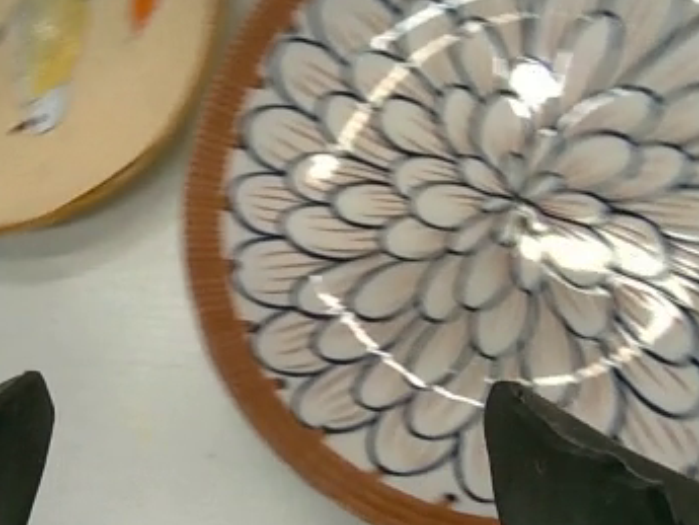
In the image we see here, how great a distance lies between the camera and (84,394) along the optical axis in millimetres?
303

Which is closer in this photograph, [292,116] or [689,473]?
[689,473]

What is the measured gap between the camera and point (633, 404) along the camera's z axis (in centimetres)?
22.0

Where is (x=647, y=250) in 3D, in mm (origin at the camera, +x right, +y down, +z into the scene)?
(84, -3, 231)

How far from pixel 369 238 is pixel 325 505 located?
90 millimetres

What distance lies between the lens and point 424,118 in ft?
0.871

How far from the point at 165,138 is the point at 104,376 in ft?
0.308

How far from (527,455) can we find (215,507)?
0.176 m

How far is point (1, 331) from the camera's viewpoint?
1.068ft

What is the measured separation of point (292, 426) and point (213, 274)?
2.19 inches

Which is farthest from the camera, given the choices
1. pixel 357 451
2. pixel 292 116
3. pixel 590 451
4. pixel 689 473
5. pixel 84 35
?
pixel 84 35

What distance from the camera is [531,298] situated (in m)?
0.242

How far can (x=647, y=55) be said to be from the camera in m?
0.241

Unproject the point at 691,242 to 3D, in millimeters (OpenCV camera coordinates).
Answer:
(95, -5, 227)

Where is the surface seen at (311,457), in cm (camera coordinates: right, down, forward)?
(-1.1, 5.7, 23.1)

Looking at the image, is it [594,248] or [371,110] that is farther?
[371,110]

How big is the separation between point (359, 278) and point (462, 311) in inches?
1.41

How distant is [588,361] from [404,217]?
0.240 ft

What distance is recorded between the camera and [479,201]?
25.2 cm

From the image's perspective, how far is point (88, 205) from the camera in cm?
31.0

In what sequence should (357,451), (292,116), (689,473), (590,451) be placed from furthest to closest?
(292,116) → (357,451) → (689,473) → (590,451)

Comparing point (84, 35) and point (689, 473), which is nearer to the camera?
point (689, 473)

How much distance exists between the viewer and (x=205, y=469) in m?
0.277
